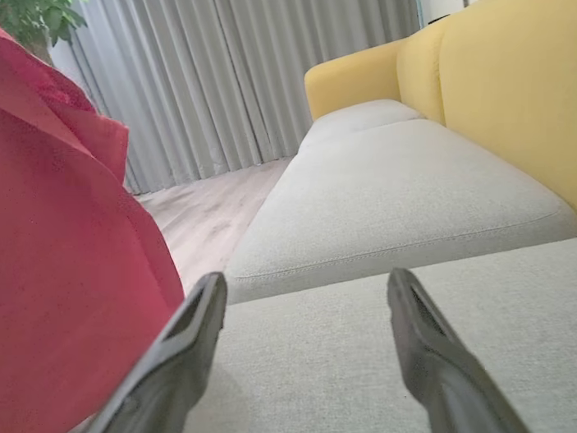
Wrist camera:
Question: How far apart, point to point, are point (513, 26) and the hanging jersey at (5, 269)?
A) 0.87 m
B) 0.44 m
Answer: A)

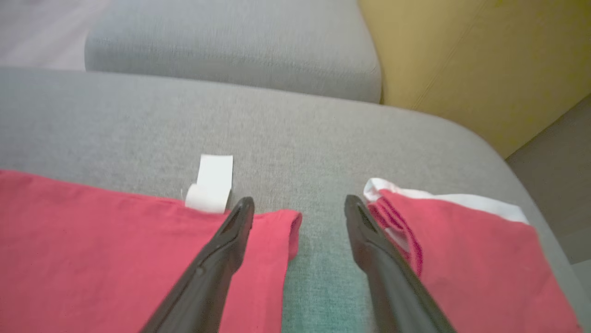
Question: How far apart, point to point, are point (247, 276) and the white strip at (213, 182)?
A) 0.03 m
B) 0.08 m
C) 0.12 m
D) 0.05 m
Answer: B)

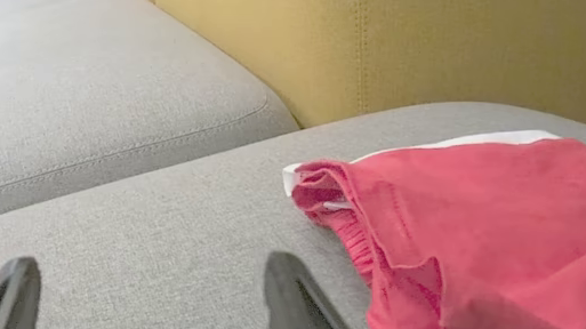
Question: How far apart, point to point, are point (174, 210) and point (86, 317)?
A) 0.11 m
B) 0.24 m
Answer: A)

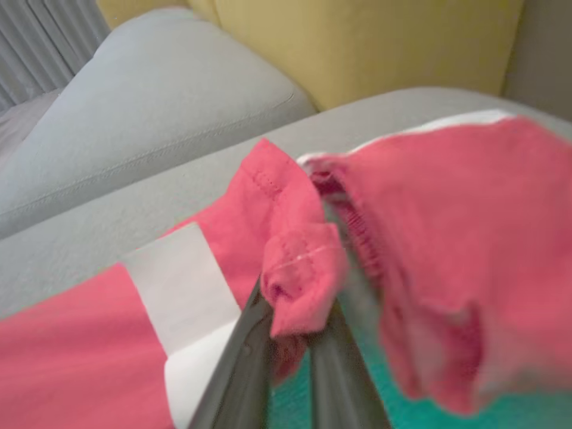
Question: How far apart, point to point, are the garment at (443, 239) and point (96, 193)?
A) 0.12 m
B) 0.46 m
C) 0.06 m
D) 0.24 m
Answer: B)

